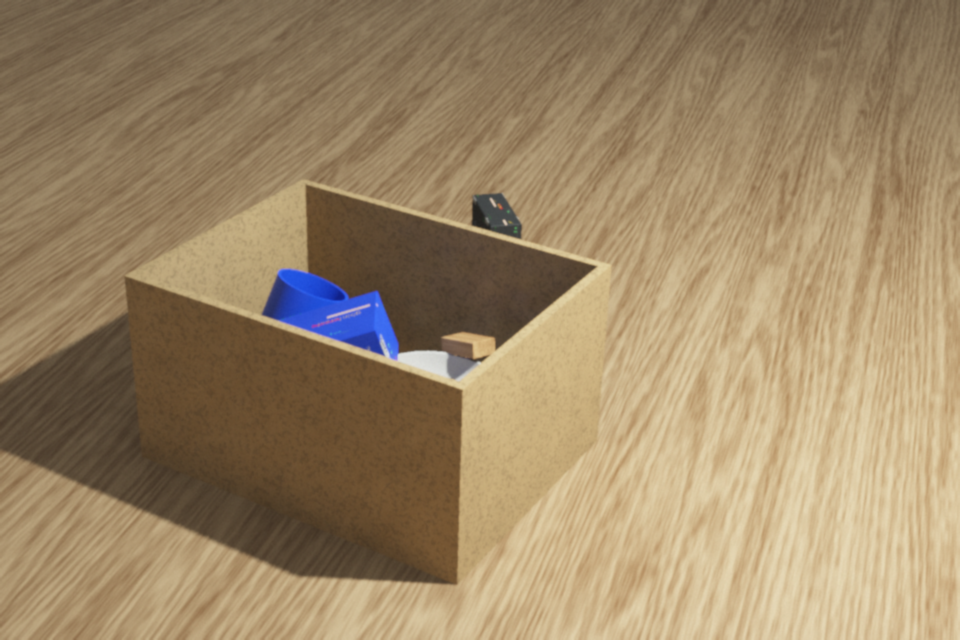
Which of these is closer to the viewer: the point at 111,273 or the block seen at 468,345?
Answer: the block seen at 468,345
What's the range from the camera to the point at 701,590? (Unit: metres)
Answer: 1.39 meters
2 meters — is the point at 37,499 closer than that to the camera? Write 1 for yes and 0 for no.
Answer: 1
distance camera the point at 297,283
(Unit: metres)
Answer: 1.59 meters
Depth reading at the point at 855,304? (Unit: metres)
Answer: 1.93 meters
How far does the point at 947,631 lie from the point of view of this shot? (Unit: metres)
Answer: 1.35 meters
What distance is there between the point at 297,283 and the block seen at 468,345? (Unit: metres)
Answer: 0.21 meters
